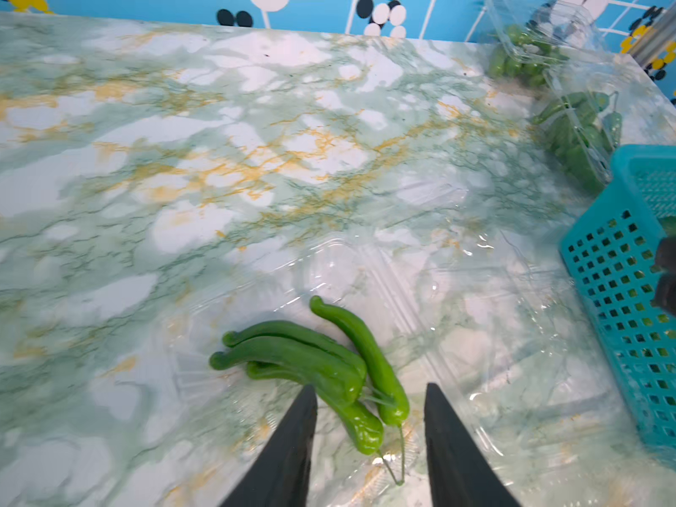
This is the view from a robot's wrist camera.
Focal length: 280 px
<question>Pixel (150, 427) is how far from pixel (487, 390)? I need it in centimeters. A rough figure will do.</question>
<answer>approximately 24 cm</answer>
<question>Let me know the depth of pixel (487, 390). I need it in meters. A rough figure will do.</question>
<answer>approximately 0.23 m</answer>
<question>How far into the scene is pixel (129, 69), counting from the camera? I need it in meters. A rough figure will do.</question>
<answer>approximately 0.30 m</answer>
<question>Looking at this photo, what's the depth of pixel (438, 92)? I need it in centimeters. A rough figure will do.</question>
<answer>approximately 36 cm</answer>
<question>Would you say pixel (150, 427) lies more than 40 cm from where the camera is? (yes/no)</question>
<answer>no</answer>
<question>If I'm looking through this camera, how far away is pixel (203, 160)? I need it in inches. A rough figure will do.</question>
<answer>approximately 11 in</answer>
